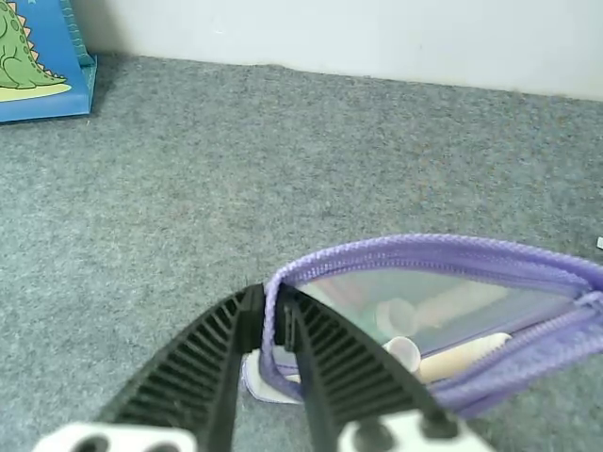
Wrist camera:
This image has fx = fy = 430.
hey which is further back, the spot at pixel 398,42 or the spot at pixel 413,381
Format: JSON
=> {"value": "spot at pixel 398,42"}
Please determine how far apart the spot at pixel 64,169 and the spot at pixel 186,33 are. Report lengths in cm. Format: JSON
=> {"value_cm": 21.8}
What's the distance to the spot at pixel 64,169 from the camera position? Report lengths in cm. Format: JSON
=> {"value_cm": 39.5}
What depth would a depth sensor at the camera report for the spot at pixel 570,266? Report lengths in cm. Format: JSON
=> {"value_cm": 14.0}
How far is the spot at pixel 293,343 from where the picture was taken? Report lengths in cm. Format: JSON
=> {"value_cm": 11.9}
Is the spot at pixel 186,33 more than 70 centimetres from where the picture was taken? Format: JSON
=> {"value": false}
What depth would a depth sensor at the camera report for the spot at pixel 22,153? Report lengths in cm. Format: JSON
=> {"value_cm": 40.1}
In the actual world, the spot at pixel 398,42 is how far from the spot at pixel 413,381? Report lengths in cm. Format: JSON
=> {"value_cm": 46.6}
